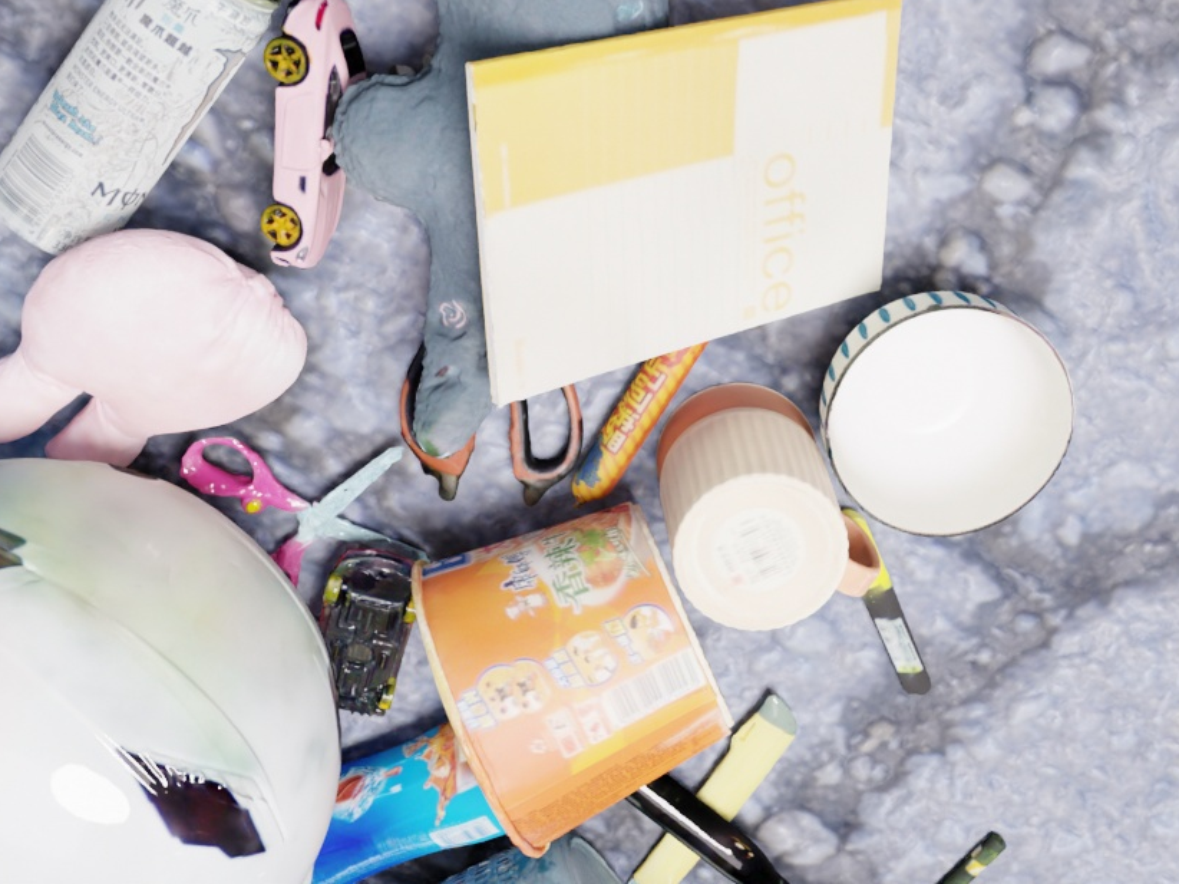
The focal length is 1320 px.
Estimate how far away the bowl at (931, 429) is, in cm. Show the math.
Endpoints: (820, 413), (1074, 413)
True size ~ 12.1 cm
Size in the image = 1074 - 820 = 254 px
Depth = focal length * true size / size in the image = 1320 * 12.1 / 254 = 62.9 cm
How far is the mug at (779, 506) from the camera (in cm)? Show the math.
Endpoints: (688, 398), (803, 620)
True size ~ 11.9 cm
Size in the image = sqrt((803 - 688)**2 + (620 - 398)**2) = 250 px
Depth = focal length * true size / size in the image = 1320 * 11.9 / 250 = 62.8 cm
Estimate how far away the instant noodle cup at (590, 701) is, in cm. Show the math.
Endpoints: (510, 538), (624, 798)
True size ~ 13.6 cm
Size in the image = sqrt((624 - 510)**2 + (798 - 538)**2) = 284 px
Depth = focal length * true size / size in the image = 1320 * 13.6 / 284 = 63.2 cm
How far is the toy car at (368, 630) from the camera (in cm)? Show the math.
Endpoints: (371, 545), (368, 715)
True size ~ 8.7 cm
Size in the image = sqrt((371 - 368)**2 + (715 - 545)**2) = 170 px
Depth = focal length * true size / size in the image = 1320 * 8.7 / 170 = 67.6 cm
